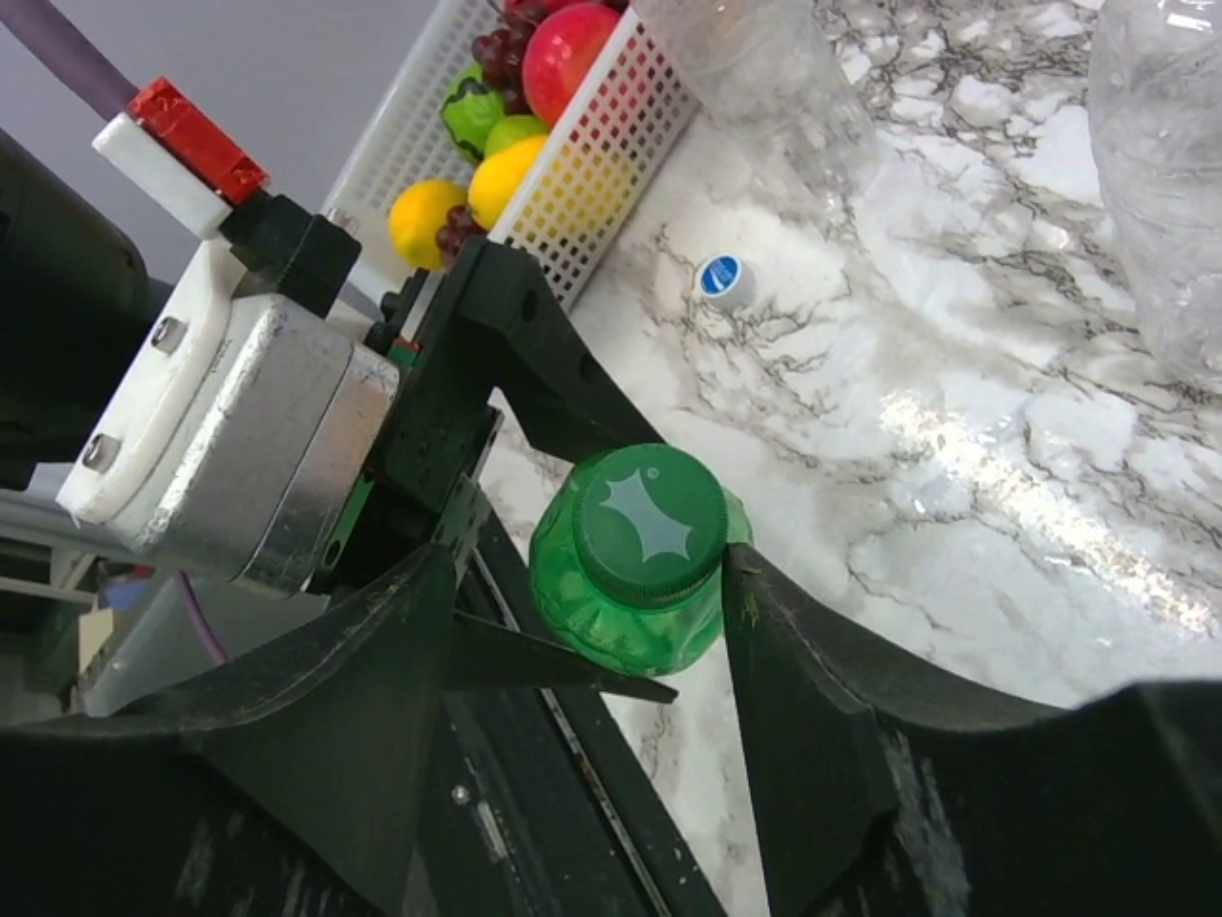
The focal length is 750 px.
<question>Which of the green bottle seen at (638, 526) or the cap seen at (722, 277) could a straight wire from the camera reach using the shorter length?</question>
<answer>The green bottle.</answer>
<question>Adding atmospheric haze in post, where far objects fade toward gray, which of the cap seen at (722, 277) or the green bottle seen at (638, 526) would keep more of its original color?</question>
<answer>The green bottle.</answer>
